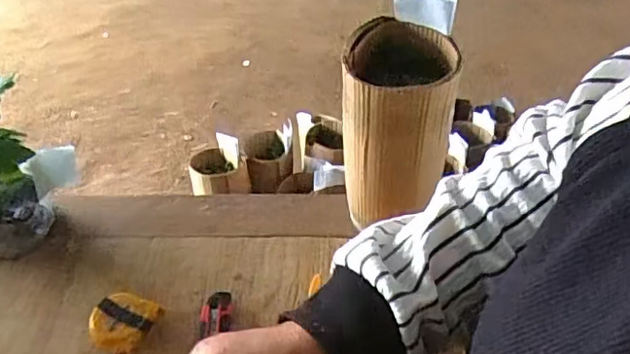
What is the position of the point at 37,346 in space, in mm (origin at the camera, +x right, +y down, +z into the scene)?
(-365, 223, 773)

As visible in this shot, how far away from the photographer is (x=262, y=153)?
1337 millimetres

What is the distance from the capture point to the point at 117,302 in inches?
30.21

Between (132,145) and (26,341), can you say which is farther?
(132,145)

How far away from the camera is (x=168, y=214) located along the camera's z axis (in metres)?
0.910

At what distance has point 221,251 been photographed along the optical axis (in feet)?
2.865

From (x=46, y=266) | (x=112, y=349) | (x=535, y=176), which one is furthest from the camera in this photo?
(x=46, y=266)

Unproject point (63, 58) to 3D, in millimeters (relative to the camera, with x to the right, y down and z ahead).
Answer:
(-885, -417, 2040)

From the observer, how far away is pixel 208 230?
0.896m

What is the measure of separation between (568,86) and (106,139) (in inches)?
74.76

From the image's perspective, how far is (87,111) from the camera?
77.73 inches

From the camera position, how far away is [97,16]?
234.3 cm

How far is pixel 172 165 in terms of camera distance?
182.6cm

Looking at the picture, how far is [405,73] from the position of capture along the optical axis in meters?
0.667

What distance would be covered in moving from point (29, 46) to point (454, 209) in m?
2.129

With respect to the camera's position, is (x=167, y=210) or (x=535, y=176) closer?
(x=535, y=176)

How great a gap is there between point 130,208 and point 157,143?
102.7 centimetres

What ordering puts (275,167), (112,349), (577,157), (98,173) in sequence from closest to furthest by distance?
(577,157)
(112,349)
(275,167)
(98,173)

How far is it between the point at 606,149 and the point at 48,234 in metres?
0.836

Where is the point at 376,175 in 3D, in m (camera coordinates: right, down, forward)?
(0.077, -0.002, 0.718)

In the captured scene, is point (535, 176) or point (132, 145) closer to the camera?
point (535, 176)

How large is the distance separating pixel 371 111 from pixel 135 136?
4.840ft

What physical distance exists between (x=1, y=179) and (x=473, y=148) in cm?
94.2
